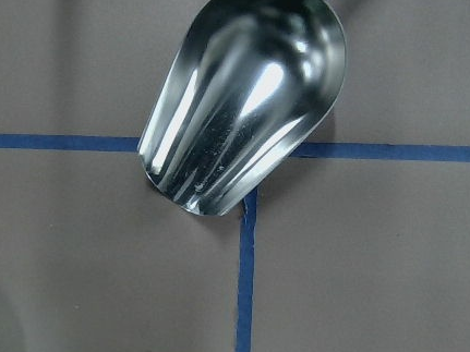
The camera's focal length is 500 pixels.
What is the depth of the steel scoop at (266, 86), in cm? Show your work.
Actual size ≈ 9.6 cm
Edges: (181, 46), (325, 115)
Apparent size = √((325 − 181)² + (115 − 46)²) = 160 px
Distance = focal length × actual size ÷ apparent size = 500 × 9.6 ÷ 160 = 30.0 cm
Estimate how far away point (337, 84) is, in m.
0.29
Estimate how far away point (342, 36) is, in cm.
28.5
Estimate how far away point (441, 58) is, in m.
0.32
